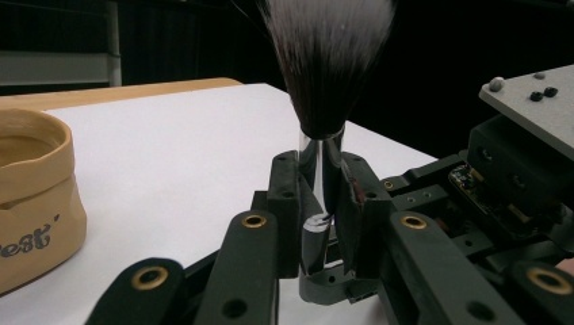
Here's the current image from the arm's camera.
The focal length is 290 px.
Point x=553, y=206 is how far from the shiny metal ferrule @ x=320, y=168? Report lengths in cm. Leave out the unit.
12.3
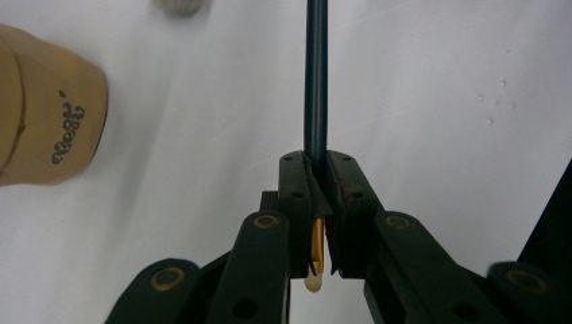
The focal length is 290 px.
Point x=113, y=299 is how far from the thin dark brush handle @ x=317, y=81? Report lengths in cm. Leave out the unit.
20.2
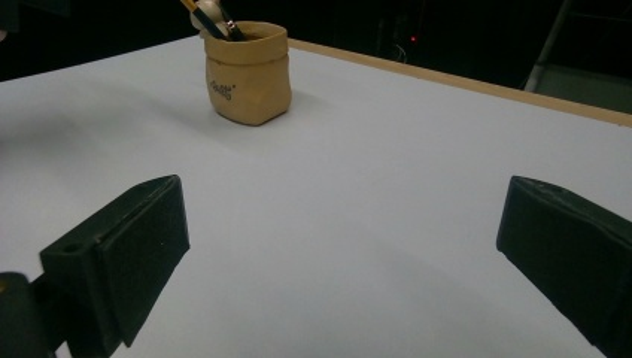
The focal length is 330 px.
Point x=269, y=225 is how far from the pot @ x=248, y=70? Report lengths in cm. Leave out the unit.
14.4
